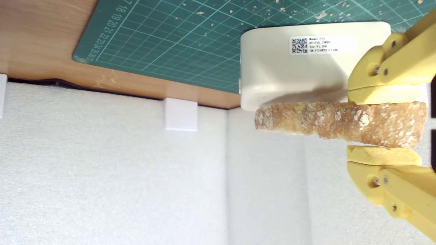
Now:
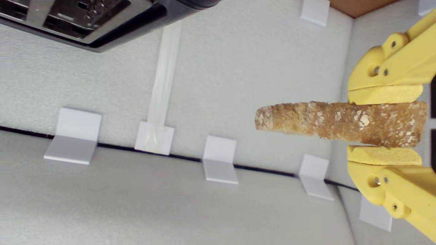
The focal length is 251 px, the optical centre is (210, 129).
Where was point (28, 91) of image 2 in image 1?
out of view
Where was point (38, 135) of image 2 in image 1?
out of view
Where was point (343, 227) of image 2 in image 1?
out of view
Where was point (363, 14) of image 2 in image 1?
[234, 107]
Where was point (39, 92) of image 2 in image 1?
out of view
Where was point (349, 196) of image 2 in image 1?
out of view
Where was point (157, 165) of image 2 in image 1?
out of view
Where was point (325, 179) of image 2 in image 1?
out of view
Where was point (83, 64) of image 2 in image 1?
out of view
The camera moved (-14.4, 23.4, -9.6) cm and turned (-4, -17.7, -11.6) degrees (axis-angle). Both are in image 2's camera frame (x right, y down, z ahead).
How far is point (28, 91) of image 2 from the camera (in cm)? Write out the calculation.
In image 1: out of view, so can't triangulate
Depth by eye ≈ 47.0 cm
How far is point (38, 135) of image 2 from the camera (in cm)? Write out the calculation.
In image 1: out of view, so can't triangulate
Depth by eye ≈ 49.0 cm
